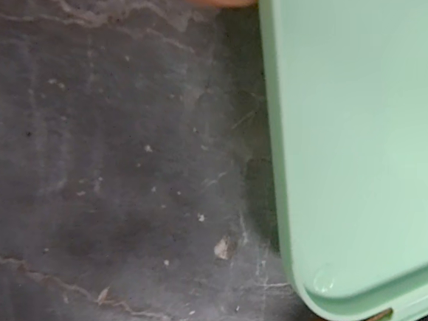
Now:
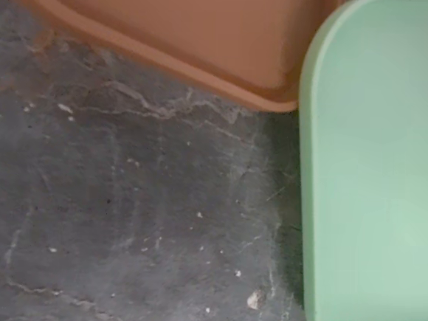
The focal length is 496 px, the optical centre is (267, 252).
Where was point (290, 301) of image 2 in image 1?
[266, 248]
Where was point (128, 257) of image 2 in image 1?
[60, 204]
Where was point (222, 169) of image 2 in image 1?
[173, 90]
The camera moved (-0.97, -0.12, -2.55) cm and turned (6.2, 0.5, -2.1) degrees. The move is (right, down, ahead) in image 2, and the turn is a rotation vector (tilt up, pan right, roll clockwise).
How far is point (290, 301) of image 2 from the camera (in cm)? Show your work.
In image 1: (266, 248)
Lens distortion: small
With the camera's turn undone = (266, 248) rotated by (-6.2, -0.5, 2.1) degrees = (261, 302)
Parallax in x = 261 - 290 = -29 px
Pixels from centre = 261 - 267 = -6 px
Depth = (focal length * move right - pixels from centre * move ahead) / parallax = (496 * (-0.97) - (-6) * (-2.55)) / (-29) = (-481.12 - 15.3) / (-29) = -496.42 / (-29) = 17.1 cm
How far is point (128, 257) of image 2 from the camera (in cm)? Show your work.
In image 1: (60, 204)
Lens distortion: small
With the camera's turn undone = (60, 204) rotated by (-6.2, -0.5, 2.1) degrees = (57, 250)
Parallax in x = 57 - 128 = -71 px
Pixels from centre = 57 - 267 = -210 px
Depth = (focal length * move right - pixels from centre * move ahead) / parallax = (496 * (-0.97) - (-210) * (-2.55)) / (-71) = (-481.12 - 535.5) / (-71) = -1016.62 / (-71) = 14.3 cm
